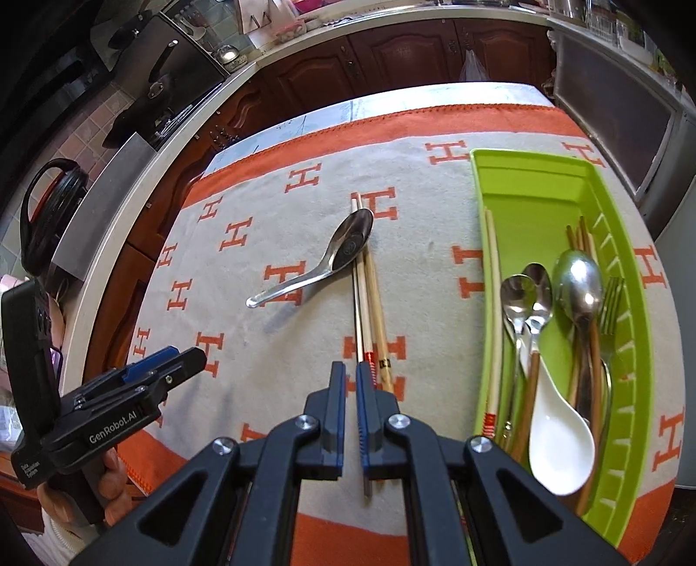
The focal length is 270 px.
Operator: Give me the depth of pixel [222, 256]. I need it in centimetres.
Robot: About 29.5 centimetres
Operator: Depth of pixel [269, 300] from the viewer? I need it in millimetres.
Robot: About 237 millimetres
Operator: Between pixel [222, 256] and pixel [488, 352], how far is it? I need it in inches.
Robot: About 11.6 inches
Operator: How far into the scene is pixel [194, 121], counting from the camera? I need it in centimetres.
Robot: About 47.1 centimetres
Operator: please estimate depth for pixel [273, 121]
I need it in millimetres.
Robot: About 799 millimetres
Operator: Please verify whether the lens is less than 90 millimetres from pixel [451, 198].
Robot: No
